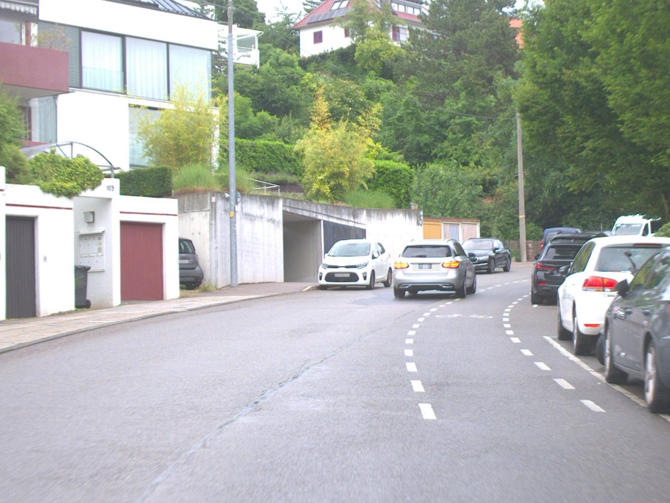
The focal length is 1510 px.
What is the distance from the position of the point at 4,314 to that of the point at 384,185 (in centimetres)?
4138

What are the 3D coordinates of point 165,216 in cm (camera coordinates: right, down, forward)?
(-444, -92, 3967)

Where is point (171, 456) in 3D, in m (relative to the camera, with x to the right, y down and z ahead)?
(-1.12, 1.39, 10.33)

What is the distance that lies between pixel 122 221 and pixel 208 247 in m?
9.44

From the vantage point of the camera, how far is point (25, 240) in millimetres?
31173

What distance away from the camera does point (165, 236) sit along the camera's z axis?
39883 millimetres

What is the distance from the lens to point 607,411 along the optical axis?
1300cm

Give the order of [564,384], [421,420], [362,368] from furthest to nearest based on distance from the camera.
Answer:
[362,368], [564,384], [421,420]

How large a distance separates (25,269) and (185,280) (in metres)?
9.29

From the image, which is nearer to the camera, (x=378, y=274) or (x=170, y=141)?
(x=378, y=274)

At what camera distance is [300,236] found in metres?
56.3

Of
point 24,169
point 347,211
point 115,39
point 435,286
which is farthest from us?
point 115,39

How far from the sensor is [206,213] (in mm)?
44486

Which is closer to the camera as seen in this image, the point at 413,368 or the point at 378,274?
the point at 413,368

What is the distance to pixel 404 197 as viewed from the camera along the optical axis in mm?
67150

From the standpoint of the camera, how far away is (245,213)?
4431cm

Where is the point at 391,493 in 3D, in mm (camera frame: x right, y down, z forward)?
(333, 1412, 8869)

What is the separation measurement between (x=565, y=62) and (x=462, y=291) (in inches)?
241

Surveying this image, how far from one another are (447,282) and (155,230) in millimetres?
8285

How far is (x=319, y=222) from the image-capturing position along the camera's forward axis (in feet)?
182

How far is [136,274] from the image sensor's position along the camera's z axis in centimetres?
3904

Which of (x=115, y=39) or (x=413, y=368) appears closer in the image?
(x=413, y=368)

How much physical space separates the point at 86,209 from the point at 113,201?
305 centimetres
